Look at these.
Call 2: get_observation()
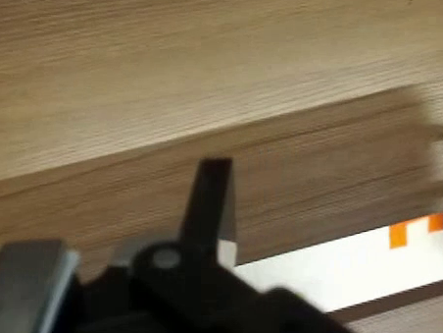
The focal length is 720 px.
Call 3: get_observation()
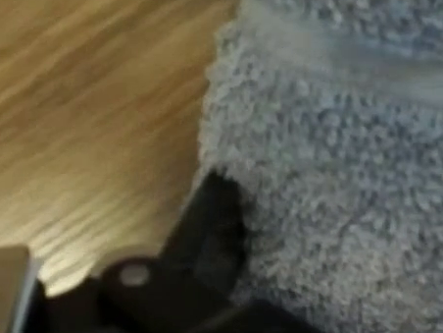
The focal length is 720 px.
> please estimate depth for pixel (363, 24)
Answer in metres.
0.128
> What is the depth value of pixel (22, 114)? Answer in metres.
0.155
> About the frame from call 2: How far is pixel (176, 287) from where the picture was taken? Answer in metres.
0.110
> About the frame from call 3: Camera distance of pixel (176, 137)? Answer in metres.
0.152
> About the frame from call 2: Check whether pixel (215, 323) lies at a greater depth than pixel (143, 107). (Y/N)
N.
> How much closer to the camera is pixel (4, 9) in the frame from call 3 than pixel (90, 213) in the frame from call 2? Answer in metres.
0.464
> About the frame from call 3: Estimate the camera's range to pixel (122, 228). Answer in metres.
0.163
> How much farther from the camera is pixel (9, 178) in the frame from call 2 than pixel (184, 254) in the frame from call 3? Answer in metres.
0.452
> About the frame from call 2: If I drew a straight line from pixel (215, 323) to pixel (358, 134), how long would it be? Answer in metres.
0.524
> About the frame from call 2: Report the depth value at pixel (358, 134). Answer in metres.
0.603
